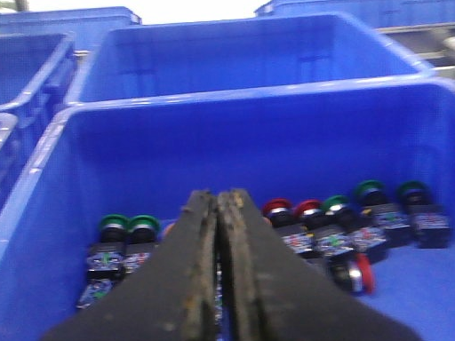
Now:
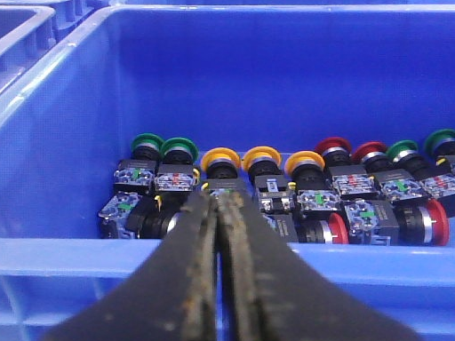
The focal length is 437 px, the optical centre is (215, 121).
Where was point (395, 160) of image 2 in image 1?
[330, 213]
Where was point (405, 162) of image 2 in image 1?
[338, 216]
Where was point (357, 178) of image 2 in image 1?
[298, 237]
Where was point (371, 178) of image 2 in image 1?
[311, 236]
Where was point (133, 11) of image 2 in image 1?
[89, 111]
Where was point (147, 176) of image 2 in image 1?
[116, 259]
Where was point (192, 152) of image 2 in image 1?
[155, 227]
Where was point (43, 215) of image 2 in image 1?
[31, 332]
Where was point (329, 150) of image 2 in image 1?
[273, 211]
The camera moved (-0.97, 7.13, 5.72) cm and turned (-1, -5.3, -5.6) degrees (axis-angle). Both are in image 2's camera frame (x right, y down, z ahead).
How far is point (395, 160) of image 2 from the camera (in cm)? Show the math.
Match in image 1: (330, 213)
Lens distortion: small
Without the rotation = (330, 213) rotated by (1, 5.3, 5.6) degrees = (364, 221)
Shift in y = 221 - 160 = 61 px
Pixels from centre = 221 - 121 = 100 px
Depth = (focal length * move down - pixels from centre * move ahead) / shift = (437 * 7.13 - 100 * 5.72) / 61 = (3115.81 - 572) / 61 = 2543.81 / 61 = 41.7 cm
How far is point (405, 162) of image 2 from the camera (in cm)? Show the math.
Match in image 1: (338, 216)
Lens distortion: small
Without the rotation = (338, 216) rotated by (1, 5.3, 5.6) degrees = (372, 225)
Shift in y = 225 - 162 = 63 px
Pixels from centre = 225 - 121 = 104 px
Depth = (focal length * move down - pixels from centre * move ahead) / shift = (437 * 7.13 - 104 * 5.72) / 63 = (3115.81 - 594.88) / 63 = 2520.93 / 63 = 40.0 cm
